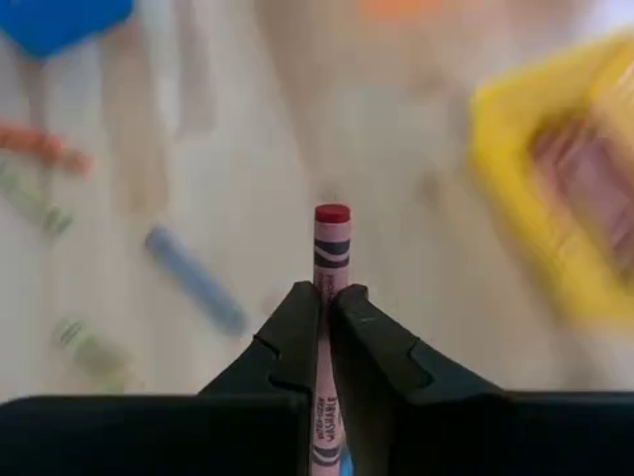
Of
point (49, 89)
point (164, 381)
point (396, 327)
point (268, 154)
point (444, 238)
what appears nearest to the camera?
point (396, 327)

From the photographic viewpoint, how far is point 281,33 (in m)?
0.334

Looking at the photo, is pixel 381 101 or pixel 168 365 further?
pixel 381 101

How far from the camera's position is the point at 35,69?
33.2 cm

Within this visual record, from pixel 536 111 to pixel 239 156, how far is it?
0.200 metres

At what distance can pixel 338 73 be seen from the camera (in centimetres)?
32.1

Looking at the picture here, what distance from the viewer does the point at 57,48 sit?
0.332 m

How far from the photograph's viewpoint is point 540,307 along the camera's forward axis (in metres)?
0.264

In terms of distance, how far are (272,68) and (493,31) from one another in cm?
16.8

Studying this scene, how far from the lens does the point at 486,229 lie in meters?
0.280

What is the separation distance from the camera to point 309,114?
31.0cm

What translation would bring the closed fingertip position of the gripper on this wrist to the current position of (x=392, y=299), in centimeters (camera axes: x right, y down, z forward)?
(4.2, 2.0, 15.8)

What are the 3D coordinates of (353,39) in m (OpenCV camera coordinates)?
(0.028, -0.153, 0.330)

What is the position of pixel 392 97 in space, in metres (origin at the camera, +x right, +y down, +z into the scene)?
(0.054, -0.101, 0.313)

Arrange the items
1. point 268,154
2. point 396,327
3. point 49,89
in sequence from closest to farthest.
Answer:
point 396,327
point 268,154
point 49,89

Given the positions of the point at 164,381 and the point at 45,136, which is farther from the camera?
the point at 45,136

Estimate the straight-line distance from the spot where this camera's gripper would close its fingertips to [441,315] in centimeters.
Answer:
17.2

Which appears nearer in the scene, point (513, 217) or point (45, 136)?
point (513, 217)

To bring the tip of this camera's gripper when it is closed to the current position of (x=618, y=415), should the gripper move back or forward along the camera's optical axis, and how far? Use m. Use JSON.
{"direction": "back", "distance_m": 0.073}

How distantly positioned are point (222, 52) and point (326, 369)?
299mm

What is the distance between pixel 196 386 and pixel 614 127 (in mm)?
311

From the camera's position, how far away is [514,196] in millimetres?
254

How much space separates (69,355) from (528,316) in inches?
11.16

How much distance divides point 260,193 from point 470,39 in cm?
19.7

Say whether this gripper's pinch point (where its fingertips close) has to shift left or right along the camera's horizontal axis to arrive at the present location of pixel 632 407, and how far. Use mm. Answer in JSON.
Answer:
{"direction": "right", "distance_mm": 23}

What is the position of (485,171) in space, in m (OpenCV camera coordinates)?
(0.108, -0.043, 0.283)

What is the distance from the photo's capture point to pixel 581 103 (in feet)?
0.970
